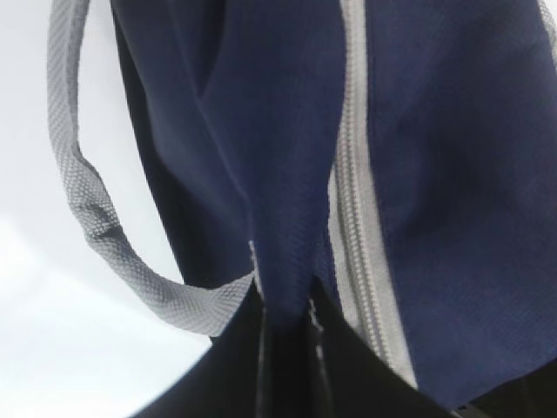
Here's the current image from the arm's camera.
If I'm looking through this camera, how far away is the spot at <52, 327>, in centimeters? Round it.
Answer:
38 centimeters
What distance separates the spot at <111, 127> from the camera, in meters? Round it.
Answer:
0.38 meters
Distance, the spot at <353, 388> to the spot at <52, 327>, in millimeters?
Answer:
389 millimeters
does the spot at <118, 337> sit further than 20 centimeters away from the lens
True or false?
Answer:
true
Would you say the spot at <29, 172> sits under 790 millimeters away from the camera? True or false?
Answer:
true
